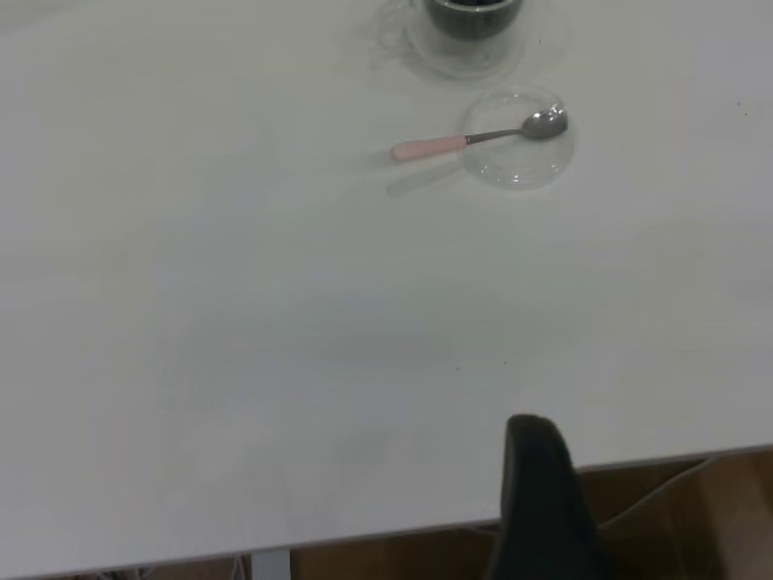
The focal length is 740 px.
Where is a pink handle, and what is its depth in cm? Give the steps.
Location: (412, 150)
Edges: (391, 152), (466, 144)
Span in pixels = sqrt((466 - 391)**2 + (152 - 144)**2) = 75 px
Physical span ~ 5.6 cm
Distance = focal length * physical span / span in pixels = 740 * 5.6 / 75 = 55.3 cm
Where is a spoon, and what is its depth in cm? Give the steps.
Location: (546, 123)
Edges: (395, 159), (567, 119)
Span in pixels = sqrt((567 - 395)**2 + (159 - 119)**2) = 177 px
Physical span ~ 13.3 cm
Distance = focal length * physical span / span in pixels = 740 * 13.3 / 177 = 55.6 cm
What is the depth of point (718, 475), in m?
1.23
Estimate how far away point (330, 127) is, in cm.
57.0
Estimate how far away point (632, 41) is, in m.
0.60
